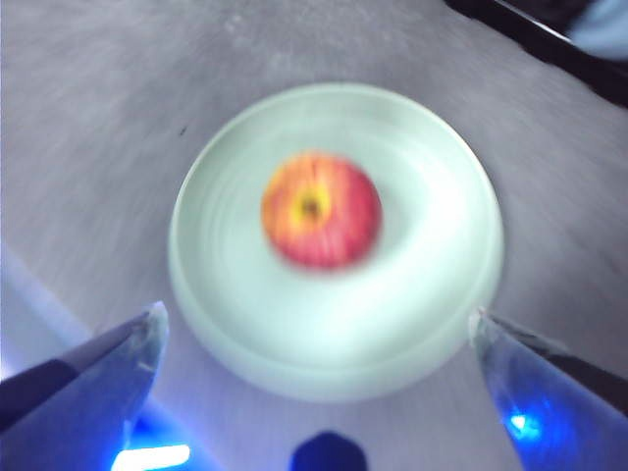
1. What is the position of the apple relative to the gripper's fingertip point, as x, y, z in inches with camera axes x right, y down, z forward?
[0.0, -1.6, 3.8]
